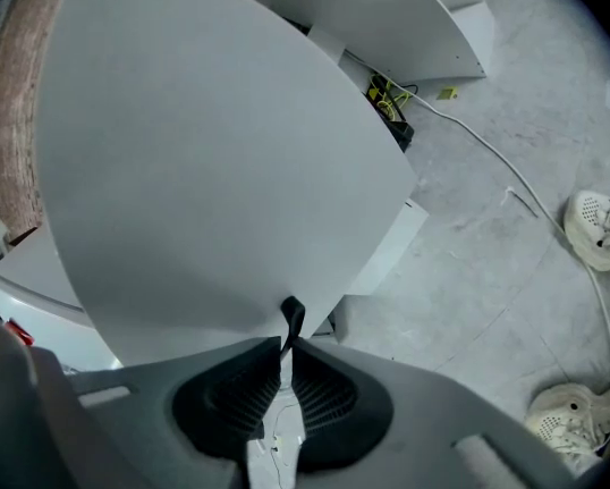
Q1. Is it the surface at <437, 178> or the surface at <290, 234> that's farther from the camera?
A1. Comparing the surface at <437, 178> with the surface at <290, 234>, the object at greater depth is the surface at <437, 178>.

Q2. distance from camera to the surface at <276, 168> in millimeters? A rough figure will do.
A2. Measured from the camera, the surface at <276, 168> is 89 mm away.

Q3. Distance from the surface at <290, 234> to the surface at <437, 178> in millimeters? A rough figure will do.
A3. The straight-line distance between the surface at <437, 178> and the surface at <290, 234> is 601 mm.

